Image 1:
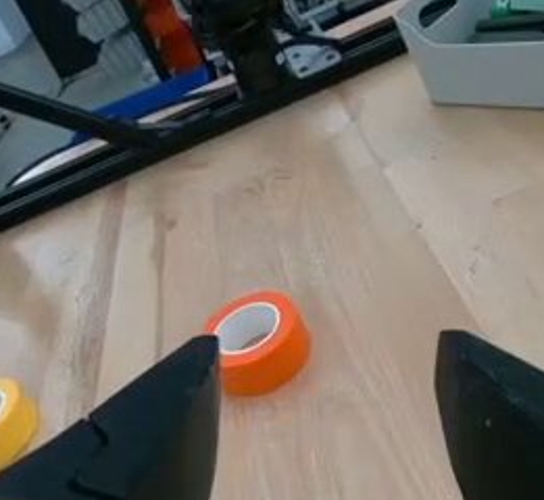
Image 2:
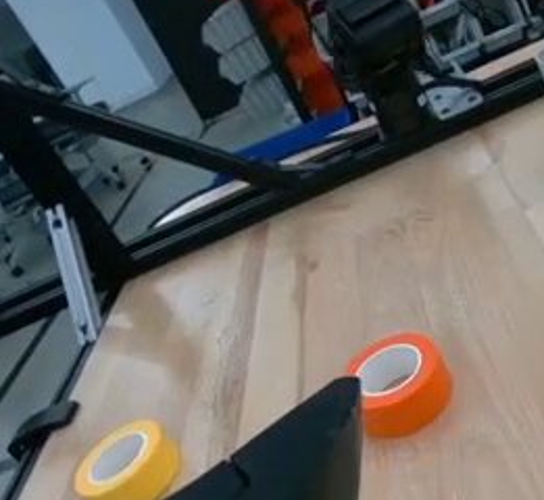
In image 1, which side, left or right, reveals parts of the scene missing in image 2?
right

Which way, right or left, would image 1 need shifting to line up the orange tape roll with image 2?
right

